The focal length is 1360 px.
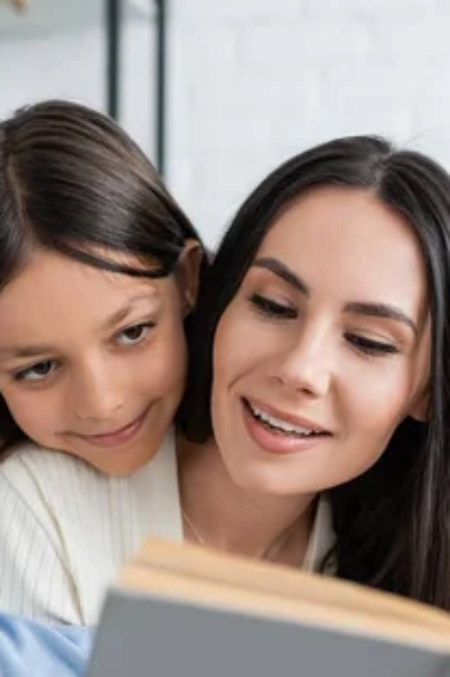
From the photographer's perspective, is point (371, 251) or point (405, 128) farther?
point (405, 128)

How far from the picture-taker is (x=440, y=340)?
1.05 meters

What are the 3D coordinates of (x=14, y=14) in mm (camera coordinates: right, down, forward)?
(-403, -617, 2657)

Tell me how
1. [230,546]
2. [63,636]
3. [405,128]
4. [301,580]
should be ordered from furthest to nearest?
[405,128]
[230,546]
[63,636]
[301,580]

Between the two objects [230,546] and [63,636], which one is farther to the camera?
[230,546]

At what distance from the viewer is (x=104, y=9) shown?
8.57 ft

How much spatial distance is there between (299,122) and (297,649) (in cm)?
211

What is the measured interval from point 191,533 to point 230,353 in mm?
211

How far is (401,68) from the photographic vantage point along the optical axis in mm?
2608

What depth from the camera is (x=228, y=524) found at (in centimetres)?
119

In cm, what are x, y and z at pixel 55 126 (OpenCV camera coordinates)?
(-14, -18, 115)

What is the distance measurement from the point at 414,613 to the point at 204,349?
559 mm

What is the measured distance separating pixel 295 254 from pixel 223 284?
0.34 feet

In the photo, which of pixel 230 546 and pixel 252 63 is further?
pixel 252 63

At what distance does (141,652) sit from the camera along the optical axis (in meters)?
0.61

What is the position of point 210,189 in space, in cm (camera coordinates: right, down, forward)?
(-3, -29, 269)

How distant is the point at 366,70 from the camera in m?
2.62

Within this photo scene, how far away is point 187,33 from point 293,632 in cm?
223

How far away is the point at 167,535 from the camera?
1143 millimetres

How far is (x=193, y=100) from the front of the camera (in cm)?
270

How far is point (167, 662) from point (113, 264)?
0.53 meters

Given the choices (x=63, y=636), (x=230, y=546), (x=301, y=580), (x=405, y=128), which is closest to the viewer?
(x=301, y=580)

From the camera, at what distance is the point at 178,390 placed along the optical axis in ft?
3.82
